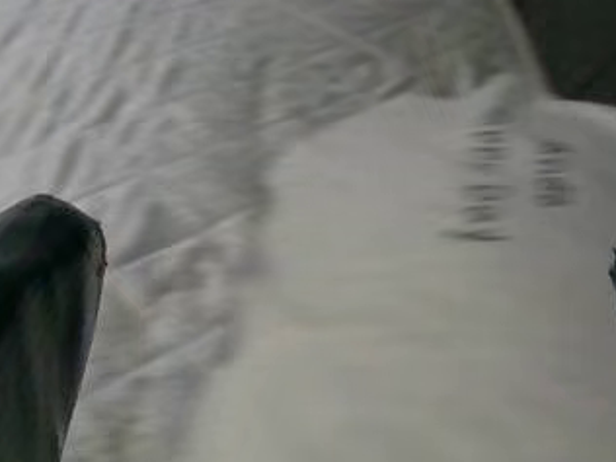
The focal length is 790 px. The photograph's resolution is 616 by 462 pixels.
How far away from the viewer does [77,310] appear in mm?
91

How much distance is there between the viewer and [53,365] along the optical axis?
0.082m

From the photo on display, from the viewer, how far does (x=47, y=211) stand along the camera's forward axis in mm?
90

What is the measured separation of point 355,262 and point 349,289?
0.021 meters

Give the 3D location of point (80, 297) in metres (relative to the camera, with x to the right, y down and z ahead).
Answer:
(-0.026, 0.008, 0.092)

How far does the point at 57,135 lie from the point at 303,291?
43.1 cm

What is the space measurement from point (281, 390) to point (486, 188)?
0.178m

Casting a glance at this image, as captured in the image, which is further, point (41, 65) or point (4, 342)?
point (41, 65)

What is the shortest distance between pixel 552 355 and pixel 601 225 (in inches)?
4.53

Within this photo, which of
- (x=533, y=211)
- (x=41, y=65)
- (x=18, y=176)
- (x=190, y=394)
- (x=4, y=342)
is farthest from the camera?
(x=41, y=65)

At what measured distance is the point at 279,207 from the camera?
1.870ft

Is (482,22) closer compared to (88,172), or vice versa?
(88,172)

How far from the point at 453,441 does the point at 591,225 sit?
0.177m

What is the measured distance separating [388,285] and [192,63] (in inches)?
22.50

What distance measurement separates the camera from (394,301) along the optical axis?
39.9 cm

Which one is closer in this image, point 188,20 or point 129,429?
point 129,429

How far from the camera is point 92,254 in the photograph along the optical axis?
97 mm

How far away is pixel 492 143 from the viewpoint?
51.2 centimetres

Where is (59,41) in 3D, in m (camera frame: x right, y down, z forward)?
(-0.291, -0.222, 0.919)

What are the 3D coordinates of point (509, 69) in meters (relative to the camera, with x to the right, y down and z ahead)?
(0.240, -0.193, 0.941)

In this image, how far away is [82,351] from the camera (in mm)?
96

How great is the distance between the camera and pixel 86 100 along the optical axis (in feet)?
2.713

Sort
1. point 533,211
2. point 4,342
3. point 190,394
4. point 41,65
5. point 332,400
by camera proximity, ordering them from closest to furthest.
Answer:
1. point 4,342
2. point 332,400
3. point 533,211
4. point 190,394
5. point 41,65
